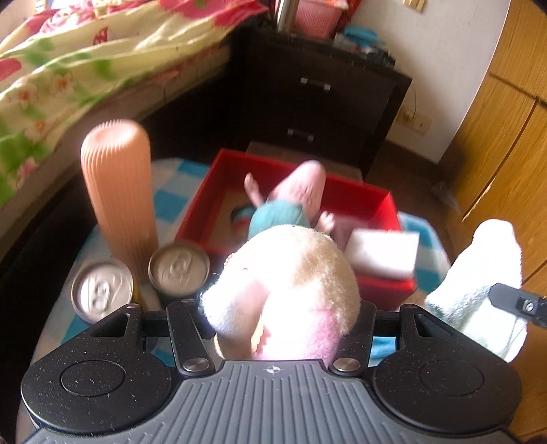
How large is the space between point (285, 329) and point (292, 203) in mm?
237

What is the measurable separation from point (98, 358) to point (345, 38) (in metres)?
1.001

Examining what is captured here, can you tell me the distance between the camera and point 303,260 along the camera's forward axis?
64 millimetres

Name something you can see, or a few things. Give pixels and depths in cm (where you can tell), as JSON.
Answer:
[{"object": "towel", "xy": [479, 273]}, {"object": "ribbed peach bottle", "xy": [118, 184], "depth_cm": 15.9}, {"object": "white sponge", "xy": [383, 253], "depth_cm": 29.1}, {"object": "dark nightstand", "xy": [318, 92], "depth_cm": 67.2}, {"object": "floral quilt", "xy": [68, 68]}, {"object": "red box", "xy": [226, 171], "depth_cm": 38.1}]

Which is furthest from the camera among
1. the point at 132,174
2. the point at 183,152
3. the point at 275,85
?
the point at 275,85

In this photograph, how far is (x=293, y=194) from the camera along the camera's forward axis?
31.3cm

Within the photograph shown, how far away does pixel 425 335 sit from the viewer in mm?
76

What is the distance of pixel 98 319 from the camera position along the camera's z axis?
138mm

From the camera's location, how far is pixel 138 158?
0.528 ft

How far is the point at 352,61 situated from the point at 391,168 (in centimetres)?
67.1

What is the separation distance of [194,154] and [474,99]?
121.5cm

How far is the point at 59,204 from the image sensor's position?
0.841 ft

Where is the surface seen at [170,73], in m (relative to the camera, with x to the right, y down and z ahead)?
(-0.195, -0.301, 0.392)

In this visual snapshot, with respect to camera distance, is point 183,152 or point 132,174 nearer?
point 132,174

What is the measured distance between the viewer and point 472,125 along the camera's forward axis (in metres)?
0.790

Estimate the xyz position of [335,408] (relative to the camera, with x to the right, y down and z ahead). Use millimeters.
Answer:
(14, 39, 45)

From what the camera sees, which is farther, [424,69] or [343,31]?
[424,69]

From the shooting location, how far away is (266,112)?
0.762 metres
